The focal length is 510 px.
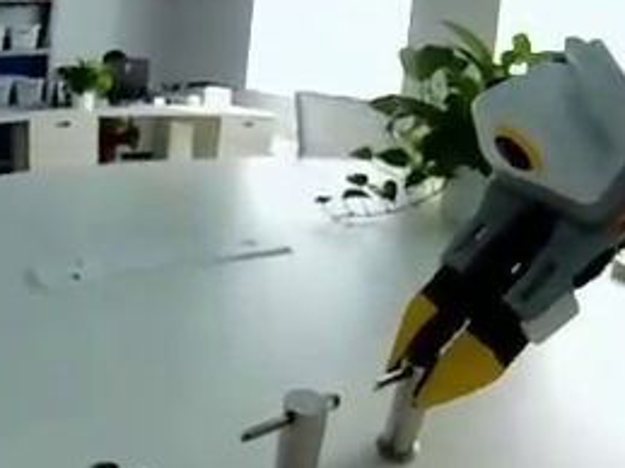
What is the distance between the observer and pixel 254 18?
4.311m

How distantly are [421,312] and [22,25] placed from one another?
521.4cm

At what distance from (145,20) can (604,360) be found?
18.193 feet

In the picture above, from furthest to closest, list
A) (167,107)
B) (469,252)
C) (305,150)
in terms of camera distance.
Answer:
(167,107)
(305,150)
(469,252)

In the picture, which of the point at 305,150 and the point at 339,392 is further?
the point at 305,150

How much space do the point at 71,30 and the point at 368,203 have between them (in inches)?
188.43

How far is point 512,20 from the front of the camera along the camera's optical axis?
8.284 feet

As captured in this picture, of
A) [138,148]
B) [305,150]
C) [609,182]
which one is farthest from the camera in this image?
[138,148]

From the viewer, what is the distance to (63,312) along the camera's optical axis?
1.237ft

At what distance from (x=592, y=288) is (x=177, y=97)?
3606mm

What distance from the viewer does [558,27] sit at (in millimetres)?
2334

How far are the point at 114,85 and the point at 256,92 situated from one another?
130.9 centimetres

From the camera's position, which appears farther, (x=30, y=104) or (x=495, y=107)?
(x=30, y=104)

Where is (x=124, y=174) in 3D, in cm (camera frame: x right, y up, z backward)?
(-35.5, 12.2, -93.5)

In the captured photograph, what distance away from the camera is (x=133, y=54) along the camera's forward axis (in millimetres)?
4975

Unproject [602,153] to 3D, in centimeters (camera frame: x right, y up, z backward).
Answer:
(13.1, 4.2, -20.4)

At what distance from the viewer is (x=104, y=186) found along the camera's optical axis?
2.694 feet

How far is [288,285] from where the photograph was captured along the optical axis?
495 mm

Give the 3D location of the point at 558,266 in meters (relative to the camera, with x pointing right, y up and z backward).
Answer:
(0.122, -0.011, -0.233)

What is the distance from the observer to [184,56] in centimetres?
517.7

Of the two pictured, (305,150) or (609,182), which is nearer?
(609,182)

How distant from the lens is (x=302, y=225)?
2.357ft

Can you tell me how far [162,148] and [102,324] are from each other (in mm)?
3351
